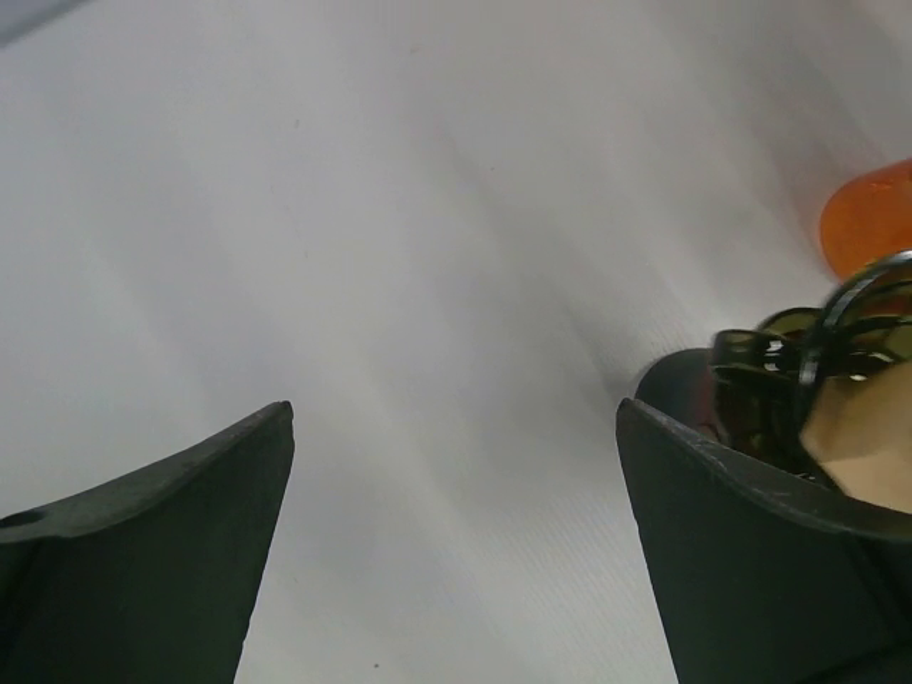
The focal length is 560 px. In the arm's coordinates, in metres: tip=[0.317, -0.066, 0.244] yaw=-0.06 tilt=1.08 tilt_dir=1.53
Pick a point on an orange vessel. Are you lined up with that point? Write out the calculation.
Orange vessel: at (865, 220)
Going straight down, the gripper lands at: (473, 439)
Error right in the image ~ 0.263 m
Error up in the image ~ 0.140 m
Image right, in the arm's axes = (cos(yaw), sin(yaw)) = (cos(-0.06), sin(-0.06)) = (0.998, -0.060)
Image up, in the arm's axes = (-sin(yaw), cos(yaw)) = (0.060, 0.998)
Move = error right * image right + error up * image up = 0.263 * (0.998, -0.060) + 0.140 * (0.060, 0.998) = (0.271, 0.124) m
Goal = tip + move = (0.317, -0.066) + (0.271, 0.124) = (0.588, 0.058) m
Distance to move = sqrt(0.271**2 + 0.124**2) = 0.298 m
Lined up (within 0.02 m)? 0.298 >= 0.02, so no
